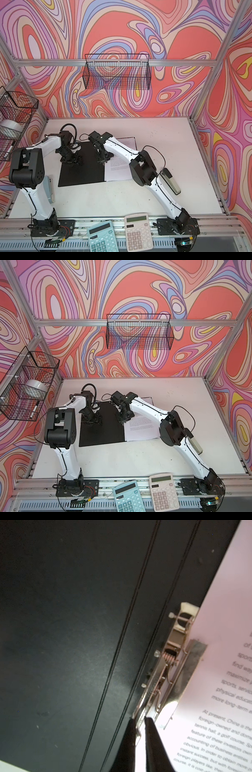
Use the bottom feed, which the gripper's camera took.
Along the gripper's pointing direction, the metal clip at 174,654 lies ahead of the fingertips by 2.0cm.
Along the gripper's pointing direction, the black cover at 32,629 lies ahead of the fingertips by 3.5cm.
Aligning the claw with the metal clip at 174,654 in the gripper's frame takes 2.5cm to the right and 3.9cm up.
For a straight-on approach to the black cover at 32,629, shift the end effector 7.5cm to the left and 5.1cm up.
